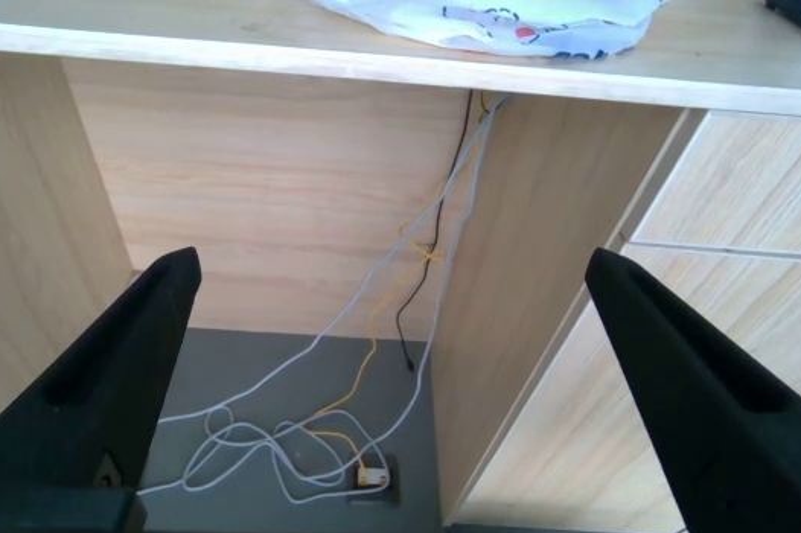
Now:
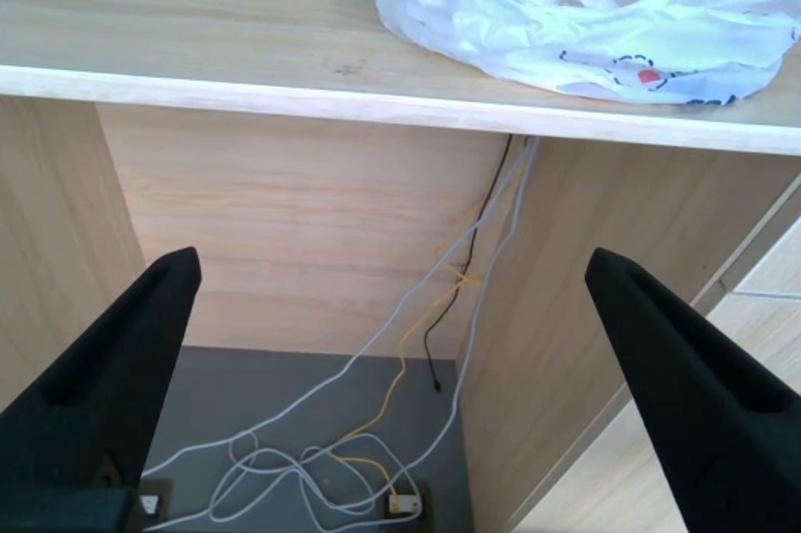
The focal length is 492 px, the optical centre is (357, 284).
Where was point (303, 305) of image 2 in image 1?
[278, 284]
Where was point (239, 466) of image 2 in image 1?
[214, 439]
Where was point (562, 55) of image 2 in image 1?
[444, 12]
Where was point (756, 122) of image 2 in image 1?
[617, 73]
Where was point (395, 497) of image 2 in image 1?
[363, 470]
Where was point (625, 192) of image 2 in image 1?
[553, 159]
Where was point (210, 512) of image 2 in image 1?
[184, 482]
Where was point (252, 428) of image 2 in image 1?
[225, 402]
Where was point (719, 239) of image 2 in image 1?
[619, 194]
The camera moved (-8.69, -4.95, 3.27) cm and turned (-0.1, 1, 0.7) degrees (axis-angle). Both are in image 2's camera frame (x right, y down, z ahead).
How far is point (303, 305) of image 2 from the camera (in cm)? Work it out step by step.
Same point in image 1: (278, 284)
Lens distortion: small
Corrected for the turn = (278, 284) rotated by (0.1, -1, -0.7) degrees = (269, 284)
Parallax in x = 269 - 303 = -34 px
Pixels from centre = 269 - 357 = -88 px
Depth = (focal length × move right - pixels from centre × move ahead) / parallax = (492 × (-8.69) - (-88) × 3.27) / (-34) = (-4275.48 - (-287.76)) / (-34) = -3987.72 / (-34) = 117.3 cm
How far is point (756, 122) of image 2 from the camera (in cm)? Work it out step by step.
Same point in image 1: (617, 73)
Lens distortion: too large to triangulate
Depth ≈ 33.7 cm
